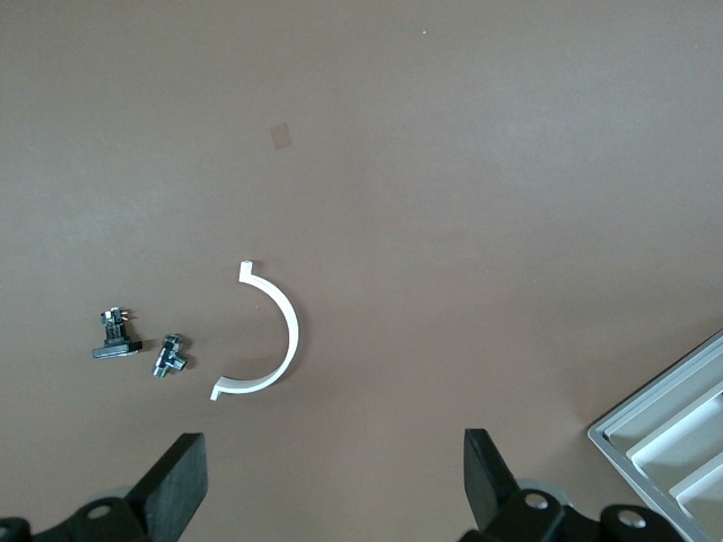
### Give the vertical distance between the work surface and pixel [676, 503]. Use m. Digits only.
0.157

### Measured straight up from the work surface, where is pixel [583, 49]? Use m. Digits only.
0.000

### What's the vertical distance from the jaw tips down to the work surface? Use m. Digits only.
0.414

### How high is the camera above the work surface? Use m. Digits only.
0.565

